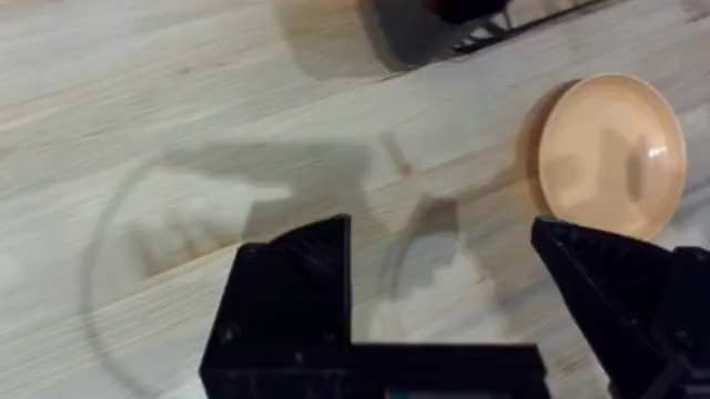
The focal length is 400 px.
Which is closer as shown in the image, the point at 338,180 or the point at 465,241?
the point at 338,180

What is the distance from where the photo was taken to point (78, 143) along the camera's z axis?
311 millimetres

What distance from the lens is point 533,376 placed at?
98mm

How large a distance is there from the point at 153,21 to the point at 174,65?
0.038 m

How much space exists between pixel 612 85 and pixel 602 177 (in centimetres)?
9.4

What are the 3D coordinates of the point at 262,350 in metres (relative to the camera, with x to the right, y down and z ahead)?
(-0.024, 0.040, 0.110)

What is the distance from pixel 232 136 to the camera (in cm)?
33.7

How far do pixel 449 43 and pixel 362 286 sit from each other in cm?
21.1

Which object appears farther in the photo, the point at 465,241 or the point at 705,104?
the point at 705,104

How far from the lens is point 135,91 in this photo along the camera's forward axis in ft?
1.053

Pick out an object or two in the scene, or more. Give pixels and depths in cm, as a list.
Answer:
- plate (609,156): 42.3 cm

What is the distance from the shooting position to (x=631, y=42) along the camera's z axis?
43.6cm

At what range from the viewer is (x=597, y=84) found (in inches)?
15.93

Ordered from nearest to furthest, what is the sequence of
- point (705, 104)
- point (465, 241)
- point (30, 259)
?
point (30, 259), point (465, 241), point (705, 104)

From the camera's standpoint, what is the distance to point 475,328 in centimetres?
38.6

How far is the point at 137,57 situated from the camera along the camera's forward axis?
1.056ft

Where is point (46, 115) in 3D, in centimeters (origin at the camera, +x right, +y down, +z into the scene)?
(-23.2, -6.7, 30.6)

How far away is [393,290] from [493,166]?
155 millimetres
